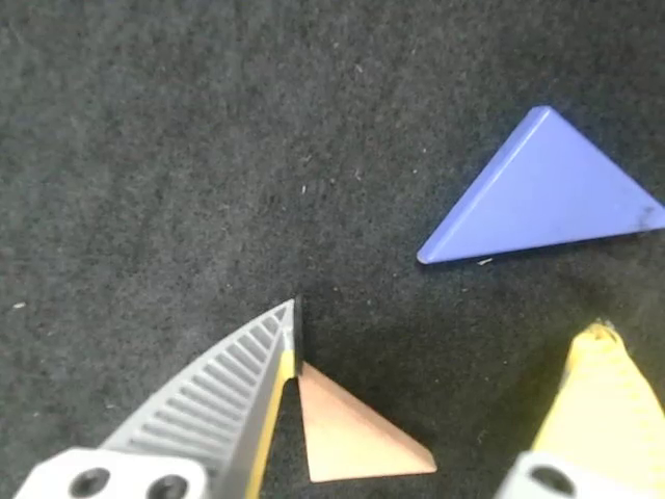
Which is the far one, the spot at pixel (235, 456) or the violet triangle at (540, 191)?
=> the violet triangle at (540, 191)
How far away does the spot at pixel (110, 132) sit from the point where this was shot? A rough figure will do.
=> about 11 cm
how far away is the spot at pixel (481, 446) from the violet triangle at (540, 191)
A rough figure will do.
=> about 7 cm
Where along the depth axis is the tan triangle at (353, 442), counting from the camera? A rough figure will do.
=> about 12 cm
